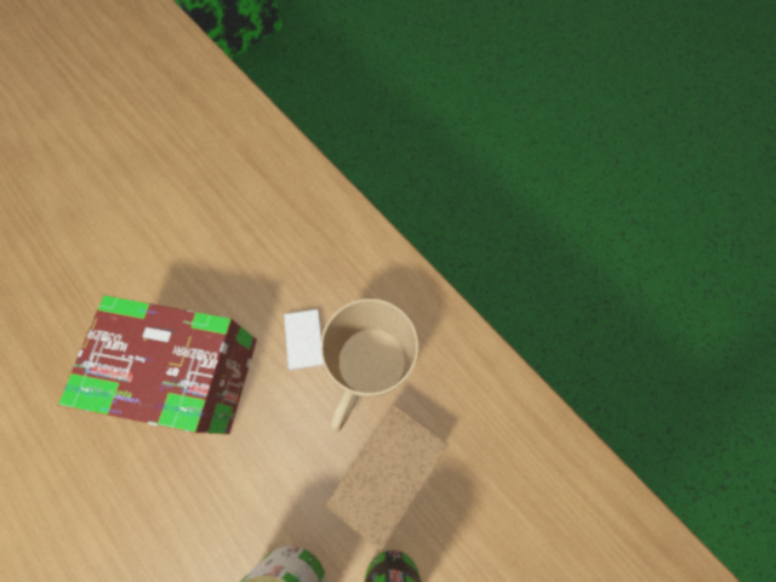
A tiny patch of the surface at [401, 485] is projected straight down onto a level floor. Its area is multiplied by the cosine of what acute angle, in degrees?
Around 0 deg
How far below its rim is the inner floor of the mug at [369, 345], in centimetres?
Around 8 cm
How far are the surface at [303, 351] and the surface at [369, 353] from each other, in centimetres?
Around 7 cm
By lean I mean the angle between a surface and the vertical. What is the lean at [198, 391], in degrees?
Around 90 deg
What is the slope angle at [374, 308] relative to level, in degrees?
Around 87 deg
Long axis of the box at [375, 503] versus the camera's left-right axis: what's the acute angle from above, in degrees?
Around 55 deg
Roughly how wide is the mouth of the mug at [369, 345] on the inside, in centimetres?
Around 9 cm
